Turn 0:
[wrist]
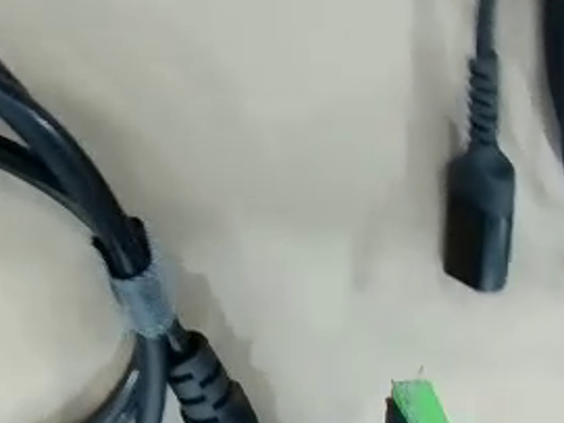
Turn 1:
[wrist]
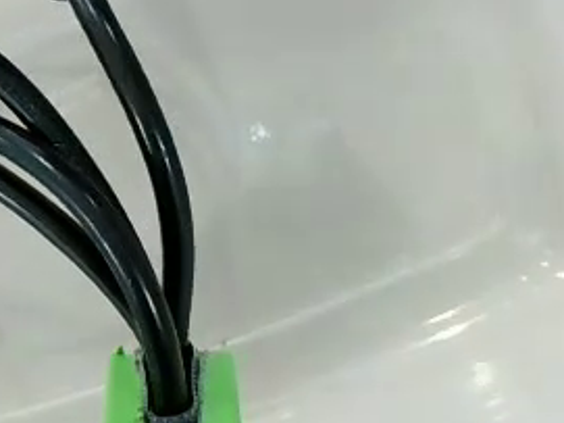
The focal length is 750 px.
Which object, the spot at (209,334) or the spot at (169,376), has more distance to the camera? The spot at (209,334)
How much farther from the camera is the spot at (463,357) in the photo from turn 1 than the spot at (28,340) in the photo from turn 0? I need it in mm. 72 mm
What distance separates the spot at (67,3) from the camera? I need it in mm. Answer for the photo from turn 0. 143 mm
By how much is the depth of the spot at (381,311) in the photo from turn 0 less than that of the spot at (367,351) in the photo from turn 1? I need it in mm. 54 mm
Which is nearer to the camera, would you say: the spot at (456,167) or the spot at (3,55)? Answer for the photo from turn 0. The spot at (3,55)
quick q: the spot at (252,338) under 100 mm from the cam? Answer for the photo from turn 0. No
